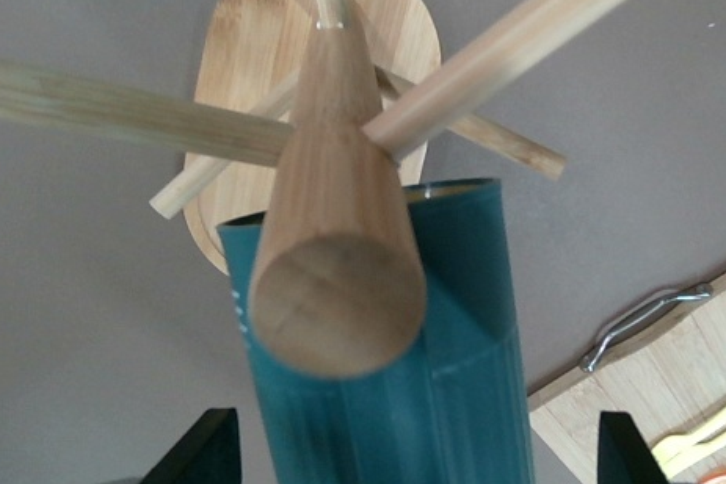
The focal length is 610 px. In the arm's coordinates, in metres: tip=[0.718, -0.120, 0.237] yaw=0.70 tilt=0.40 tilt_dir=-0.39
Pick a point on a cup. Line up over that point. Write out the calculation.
Cup: pixel (397, 461)
Going straight down, the gripper lands at: (418, 446)
Error right in the image ≈ -0.008 m
Error up in the image ≈ 0.026 m (measured in the arm's xy plane; from this camera angle, the point appears below the landing spot)
Image right, in the arm's axes = (cos(yaw), sin(yaw)) = (cos(0.70), sin(0.70)) = (0.765, 0.644)
Image up, in the arm's axes = (-sin(yaw), cos(yaw)) = (-0.644, 0.765)
Move = error right · image right + error up · image up = -0.008 · (0.765, 0.644) + 0.026 · (-0.644, 0.765) = (-0.023, 0.015) m
New position = tip + move = (0.718, -0.120) + (-0.023, 0.015) = (0.695, -0.105) m
Length of the move = √((-0.023)² + 0.015²) = 0.027 m
Already lined up (within 0.02 m)? 0.027 ≥ 0.02, so no
